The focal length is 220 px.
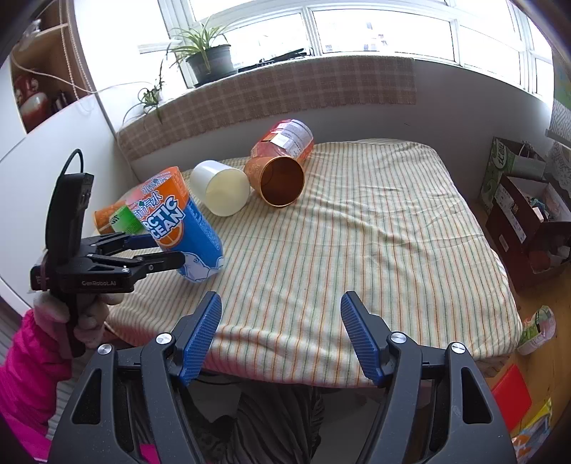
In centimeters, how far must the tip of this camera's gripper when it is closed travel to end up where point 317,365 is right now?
7.8

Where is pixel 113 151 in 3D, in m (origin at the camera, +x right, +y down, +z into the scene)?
(-0.600, -0.309, 0.571)

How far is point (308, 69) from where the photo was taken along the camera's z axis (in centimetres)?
39.4

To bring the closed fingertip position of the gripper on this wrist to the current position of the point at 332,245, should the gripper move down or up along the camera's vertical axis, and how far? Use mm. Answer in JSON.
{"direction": "up", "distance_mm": 28}

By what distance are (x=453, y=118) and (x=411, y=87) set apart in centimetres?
15.2

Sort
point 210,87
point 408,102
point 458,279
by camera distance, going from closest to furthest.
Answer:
point 458,279, point 408,102, point 210,87

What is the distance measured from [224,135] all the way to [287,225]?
407 millimetres

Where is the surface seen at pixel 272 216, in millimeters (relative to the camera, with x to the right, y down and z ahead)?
(-13, -30, 305)

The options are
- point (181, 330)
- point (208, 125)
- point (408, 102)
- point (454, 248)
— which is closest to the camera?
point (181, 330)

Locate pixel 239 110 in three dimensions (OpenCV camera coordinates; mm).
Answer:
(-108, -327, 491)

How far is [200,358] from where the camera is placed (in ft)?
0.254

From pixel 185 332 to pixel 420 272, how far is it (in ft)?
0.699

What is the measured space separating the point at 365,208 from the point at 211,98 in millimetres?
484

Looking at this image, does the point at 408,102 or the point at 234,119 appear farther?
the point at 234,119

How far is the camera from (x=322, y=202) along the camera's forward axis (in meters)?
0.298

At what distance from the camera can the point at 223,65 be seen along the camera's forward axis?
49.3 cm

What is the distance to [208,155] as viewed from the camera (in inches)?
23.36

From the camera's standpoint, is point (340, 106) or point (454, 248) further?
point (340, 106)

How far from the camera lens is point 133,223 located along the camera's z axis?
0.357m

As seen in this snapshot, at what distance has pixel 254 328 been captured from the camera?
19.6cm

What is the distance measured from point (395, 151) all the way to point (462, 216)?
0.585 ft

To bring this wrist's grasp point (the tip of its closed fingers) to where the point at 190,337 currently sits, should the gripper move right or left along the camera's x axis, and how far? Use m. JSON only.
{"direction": "left", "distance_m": 0.037}

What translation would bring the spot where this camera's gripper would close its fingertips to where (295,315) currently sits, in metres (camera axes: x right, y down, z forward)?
(0.012, 0.035, 0.067)

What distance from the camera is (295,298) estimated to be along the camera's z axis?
0.210 m

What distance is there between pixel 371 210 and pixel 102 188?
78.3cm

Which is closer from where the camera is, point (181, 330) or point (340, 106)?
point (181, 330)

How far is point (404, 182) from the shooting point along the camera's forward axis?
0.288m
